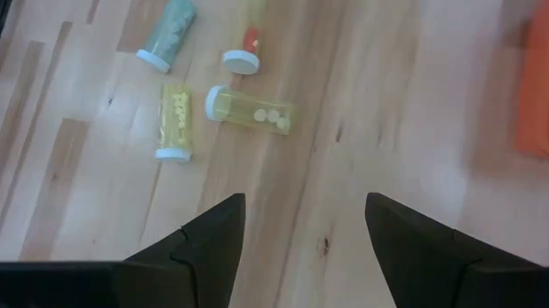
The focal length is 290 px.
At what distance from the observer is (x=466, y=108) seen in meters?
0.177

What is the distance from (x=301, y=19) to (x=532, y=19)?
147 mm

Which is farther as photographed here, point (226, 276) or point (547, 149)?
point (547, 149)

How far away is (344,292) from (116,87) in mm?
261

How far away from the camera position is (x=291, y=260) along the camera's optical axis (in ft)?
0.645

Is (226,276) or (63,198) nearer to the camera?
(226,276)

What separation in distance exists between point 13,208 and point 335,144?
0.323m

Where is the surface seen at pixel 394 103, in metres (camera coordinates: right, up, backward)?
(0.081, 0.034, -0.191)

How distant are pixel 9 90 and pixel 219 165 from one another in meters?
0.282

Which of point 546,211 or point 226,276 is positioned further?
point 546,211

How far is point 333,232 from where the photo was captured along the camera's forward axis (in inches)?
7.52

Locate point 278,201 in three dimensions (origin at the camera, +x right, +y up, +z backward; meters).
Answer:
(0.003, -0.034, -0.206)

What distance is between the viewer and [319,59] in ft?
0.699

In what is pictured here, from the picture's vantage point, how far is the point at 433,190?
0.578 feet

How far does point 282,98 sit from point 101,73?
0.189m

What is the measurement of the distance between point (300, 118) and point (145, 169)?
140mm

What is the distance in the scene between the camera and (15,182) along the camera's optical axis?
0.971ft

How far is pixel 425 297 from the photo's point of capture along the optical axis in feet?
0.229

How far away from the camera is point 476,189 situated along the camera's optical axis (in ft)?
0.554

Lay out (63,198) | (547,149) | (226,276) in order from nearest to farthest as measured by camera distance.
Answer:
(226,276) → (547,149) → (63,198)

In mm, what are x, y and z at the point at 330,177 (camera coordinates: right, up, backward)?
(38, -16, -197)

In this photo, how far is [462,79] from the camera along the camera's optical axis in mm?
180

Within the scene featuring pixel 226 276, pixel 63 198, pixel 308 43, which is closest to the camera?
pixel 226 276
